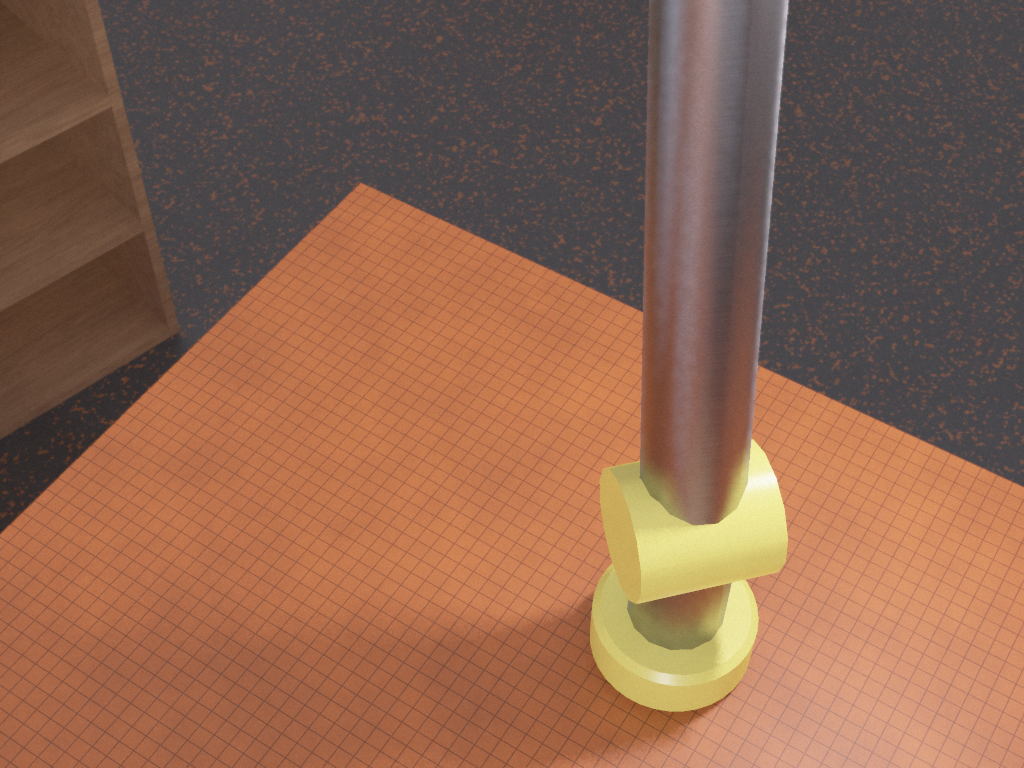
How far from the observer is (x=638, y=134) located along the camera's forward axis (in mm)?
2124

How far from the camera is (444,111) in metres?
2.153

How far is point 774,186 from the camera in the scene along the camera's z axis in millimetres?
2057

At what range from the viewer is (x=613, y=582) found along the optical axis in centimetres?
77.6

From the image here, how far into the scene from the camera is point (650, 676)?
74.4 cm

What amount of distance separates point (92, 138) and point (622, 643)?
1156 millimetres

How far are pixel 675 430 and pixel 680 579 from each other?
81mm

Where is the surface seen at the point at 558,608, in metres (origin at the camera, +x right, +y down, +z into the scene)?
(0.025, 0.121, 0.806)

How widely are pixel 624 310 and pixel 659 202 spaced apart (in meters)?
0.372

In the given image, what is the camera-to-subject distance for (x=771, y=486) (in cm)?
68.1

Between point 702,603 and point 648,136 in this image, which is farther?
point 702,603

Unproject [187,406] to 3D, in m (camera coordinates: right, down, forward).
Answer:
(-0.194, 0.013, 0.893)

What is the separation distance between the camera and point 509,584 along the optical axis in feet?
2.676

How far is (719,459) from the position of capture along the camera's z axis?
2.127 ft

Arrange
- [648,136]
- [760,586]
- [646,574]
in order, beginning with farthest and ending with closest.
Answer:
[760,586] > [646,574] > [648,136]

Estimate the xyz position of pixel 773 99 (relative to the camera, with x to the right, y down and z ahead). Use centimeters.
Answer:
(9.5, -10.4, 54.6)

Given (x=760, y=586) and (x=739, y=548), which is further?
(x=760, y=586)

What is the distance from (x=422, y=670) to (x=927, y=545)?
289mm

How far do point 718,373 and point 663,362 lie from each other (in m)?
0.023

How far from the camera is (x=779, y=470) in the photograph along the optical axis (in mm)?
866

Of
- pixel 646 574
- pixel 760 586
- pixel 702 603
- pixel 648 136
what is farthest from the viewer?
pixel 760 586

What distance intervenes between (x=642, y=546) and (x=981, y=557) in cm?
25.8

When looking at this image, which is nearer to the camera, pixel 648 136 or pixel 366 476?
pixel 648 136
